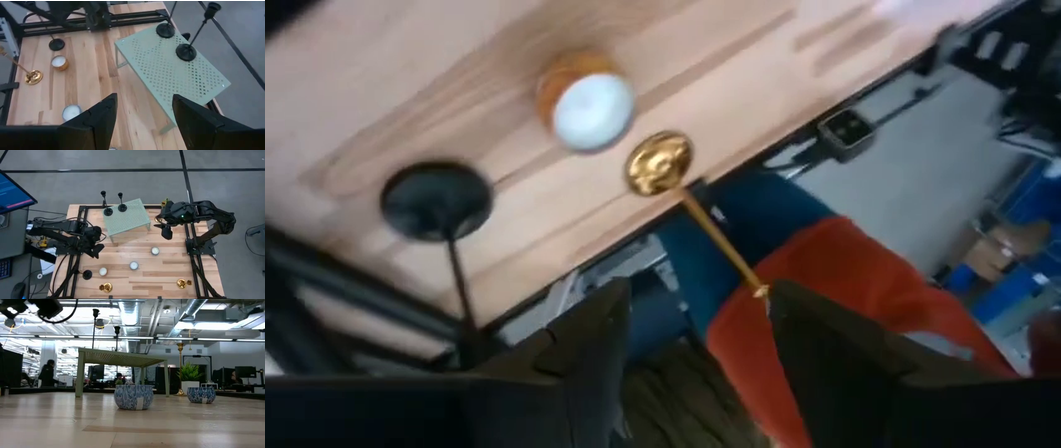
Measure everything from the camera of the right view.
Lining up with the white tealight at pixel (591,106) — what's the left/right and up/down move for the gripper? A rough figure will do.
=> 2 inches left, then 2 inches up
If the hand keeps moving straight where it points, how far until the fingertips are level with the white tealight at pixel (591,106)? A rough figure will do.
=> 6 inches
